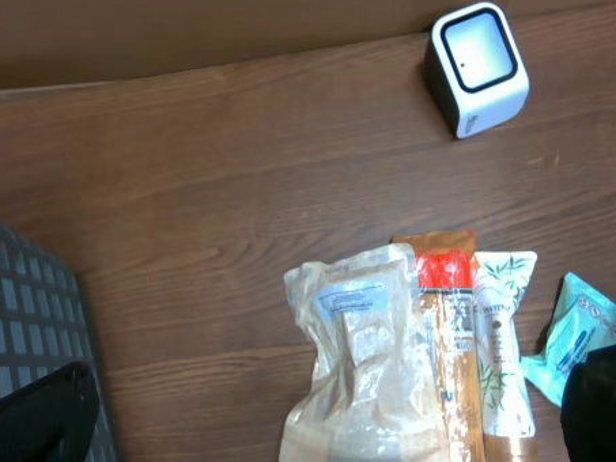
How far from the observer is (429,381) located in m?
0.432

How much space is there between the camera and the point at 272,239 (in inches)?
20.79

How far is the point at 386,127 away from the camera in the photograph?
1.822 feet

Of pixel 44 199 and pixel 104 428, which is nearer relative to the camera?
pixel 104 428

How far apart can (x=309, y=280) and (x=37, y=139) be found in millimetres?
419

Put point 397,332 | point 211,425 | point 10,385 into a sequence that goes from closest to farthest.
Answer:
point 10,385
point 397,332
point 211,425

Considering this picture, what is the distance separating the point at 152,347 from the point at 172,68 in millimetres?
387

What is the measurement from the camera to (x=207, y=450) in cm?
47.0

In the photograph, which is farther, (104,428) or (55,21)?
(55,21)

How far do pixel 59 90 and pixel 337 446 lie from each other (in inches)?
23.01

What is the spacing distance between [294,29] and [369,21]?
0.097 meters

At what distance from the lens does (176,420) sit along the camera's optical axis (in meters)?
0.482

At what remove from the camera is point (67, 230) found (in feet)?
1.829

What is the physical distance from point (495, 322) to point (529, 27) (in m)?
0.404

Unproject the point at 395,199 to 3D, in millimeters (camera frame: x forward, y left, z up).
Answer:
(528, -105, 38)

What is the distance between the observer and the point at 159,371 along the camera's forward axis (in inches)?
19.61

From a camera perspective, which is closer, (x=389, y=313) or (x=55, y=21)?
(x=389, y=313)

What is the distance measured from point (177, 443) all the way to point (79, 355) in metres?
0.139

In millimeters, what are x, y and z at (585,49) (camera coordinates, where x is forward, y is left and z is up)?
(559, -361, 237)

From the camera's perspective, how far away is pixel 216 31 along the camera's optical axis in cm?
57.2

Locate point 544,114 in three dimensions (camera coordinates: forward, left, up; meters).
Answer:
(0.539, -0.296, 0.145)

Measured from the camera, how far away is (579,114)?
21.05 inches

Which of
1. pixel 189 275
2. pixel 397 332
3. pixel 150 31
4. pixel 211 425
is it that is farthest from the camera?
pixel 150 31
